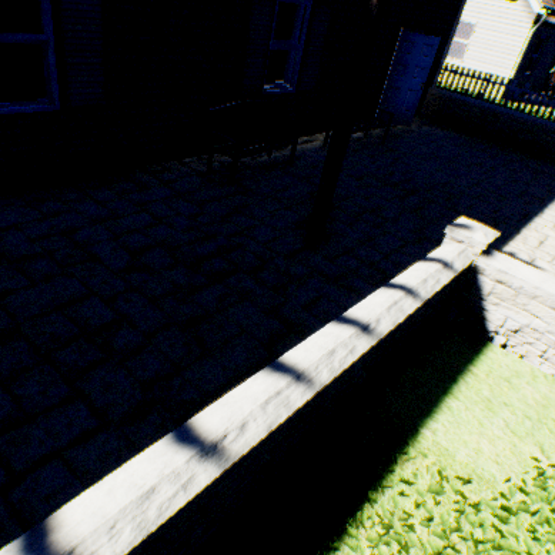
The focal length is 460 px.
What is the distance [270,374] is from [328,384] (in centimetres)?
42

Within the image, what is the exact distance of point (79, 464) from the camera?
116 inches

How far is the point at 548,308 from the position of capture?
4.70m

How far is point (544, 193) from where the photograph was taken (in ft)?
33.4

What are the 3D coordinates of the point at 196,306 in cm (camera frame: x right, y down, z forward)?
(-84, 31, 462)

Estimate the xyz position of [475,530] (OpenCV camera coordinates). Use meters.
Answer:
(1.40, 1.80, 3.20)

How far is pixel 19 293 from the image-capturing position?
14.0 ft

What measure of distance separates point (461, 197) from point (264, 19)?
4.79m

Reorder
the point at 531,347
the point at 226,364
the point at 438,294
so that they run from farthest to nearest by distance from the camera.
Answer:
the point at 531,347
the point at 438,294
the point at 226,364

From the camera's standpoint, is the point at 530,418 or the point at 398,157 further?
the point at 398,157

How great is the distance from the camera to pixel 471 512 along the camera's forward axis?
323 centimetres

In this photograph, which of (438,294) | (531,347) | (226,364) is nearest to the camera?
(226,364)

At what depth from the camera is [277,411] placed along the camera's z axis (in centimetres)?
264

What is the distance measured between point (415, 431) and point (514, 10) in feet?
69.6

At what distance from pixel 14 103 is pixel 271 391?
16.6 ft

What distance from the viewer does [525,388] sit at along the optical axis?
4606 millimetres

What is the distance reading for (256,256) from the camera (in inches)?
224

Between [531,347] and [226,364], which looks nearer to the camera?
[226,364]

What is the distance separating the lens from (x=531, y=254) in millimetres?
7292

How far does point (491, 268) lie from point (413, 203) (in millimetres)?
3543

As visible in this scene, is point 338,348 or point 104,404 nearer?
point 338,348

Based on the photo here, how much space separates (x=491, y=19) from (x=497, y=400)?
20.6 m

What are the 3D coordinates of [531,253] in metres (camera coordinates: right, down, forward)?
(3.96, -0.35, 7.34)
